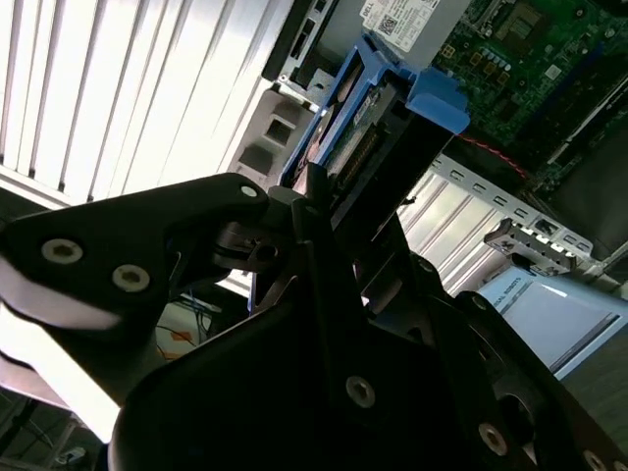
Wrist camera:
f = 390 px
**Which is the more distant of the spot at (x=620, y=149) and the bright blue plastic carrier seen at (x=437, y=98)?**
the spot at (x=620, y=149)

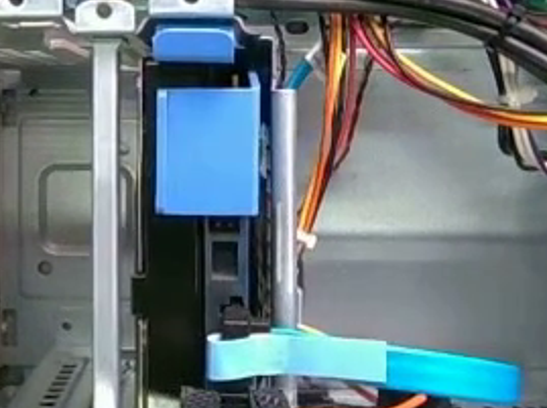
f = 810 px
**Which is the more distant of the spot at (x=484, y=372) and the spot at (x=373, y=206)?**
the spot at (x=373, y=206)

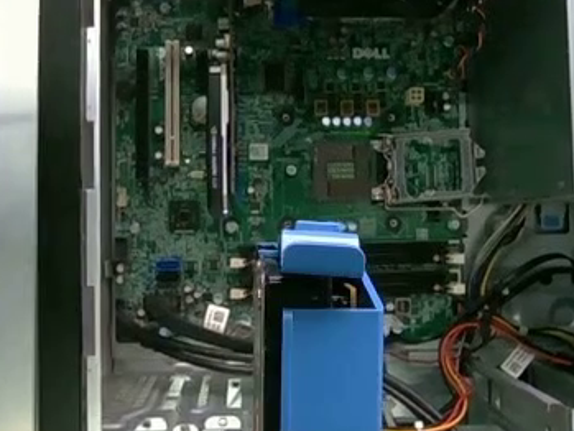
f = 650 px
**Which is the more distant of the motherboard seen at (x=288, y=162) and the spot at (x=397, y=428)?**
the motherboard seen at (x=288, y=162)

